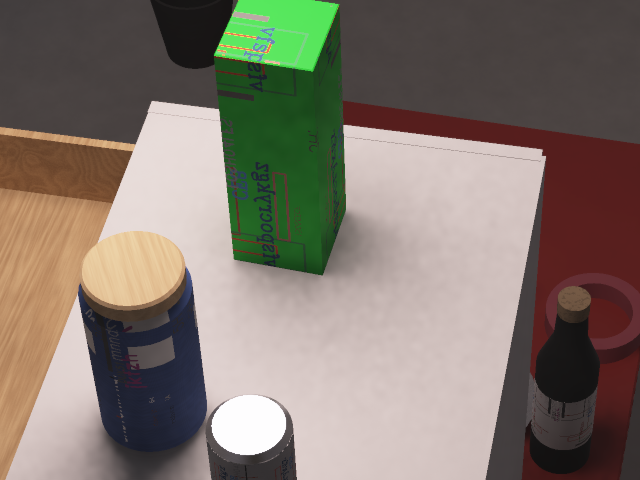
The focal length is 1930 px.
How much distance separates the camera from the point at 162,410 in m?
1.283

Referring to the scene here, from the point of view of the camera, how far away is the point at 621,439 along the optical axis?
76.25 inches

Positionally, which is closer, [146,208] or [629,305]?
[146,208]

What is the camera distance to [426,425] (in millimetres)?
1329

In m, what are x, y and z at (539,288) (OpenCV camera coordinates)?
(0.235, 0.052, 2.075)

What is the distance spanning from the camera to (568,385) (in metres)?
1.808

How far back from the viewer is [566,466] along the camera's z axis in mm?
1901

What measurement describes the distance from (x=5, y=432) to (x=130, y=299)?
0.291m

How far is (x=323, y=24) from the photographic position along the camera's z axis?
51.35 inches

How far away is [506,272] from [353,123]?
33.67 inches

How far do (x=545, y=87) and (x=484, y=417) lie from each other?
1.909m

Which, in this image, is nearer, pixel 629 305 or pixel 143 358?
pixel 143 358

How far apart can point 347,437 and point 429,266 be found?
167mm

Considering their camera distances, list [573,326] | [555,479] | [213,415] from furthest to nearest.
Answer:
[555,479], [573,326], [213,415]

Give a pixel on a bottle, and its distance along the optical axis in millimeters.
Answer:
(565, 388), 1810 millimeters

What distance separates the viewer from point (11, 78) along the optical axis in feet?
10.642

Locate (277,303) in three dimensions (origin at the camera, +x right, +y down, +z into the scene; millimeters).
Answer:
(-31, 46, 1408)

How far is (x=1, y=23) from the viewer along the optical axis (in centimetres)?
333.9
